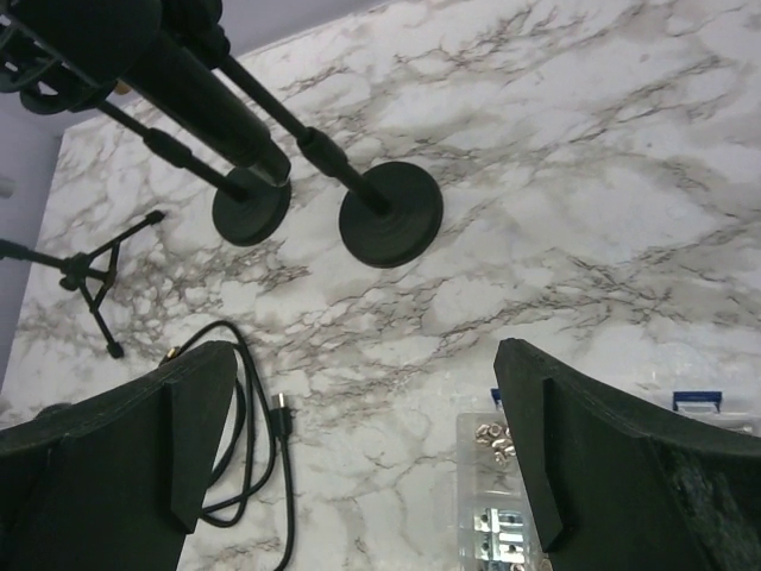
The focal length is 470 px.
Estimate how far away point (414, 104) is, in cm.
49.5
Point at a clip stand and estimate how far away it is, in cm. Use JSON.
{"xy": [75, 268], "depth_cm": 57.8}
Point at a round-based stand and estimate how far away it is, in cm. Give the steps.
Location: (389, 240)
Opposite edges: (356, 256), (428, 174)
Size in pixels = √((428 − 356)² + (256 − 174)²) = 109 px
Physical size ≈ 10.6 cm
Distance from the camera = focal length × physical size ÷ size in pixels = 470 × 10.6 ÷ 109 = 45.7 cm
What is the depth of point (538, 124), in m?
0.43
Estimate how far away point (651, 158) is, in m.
0.38
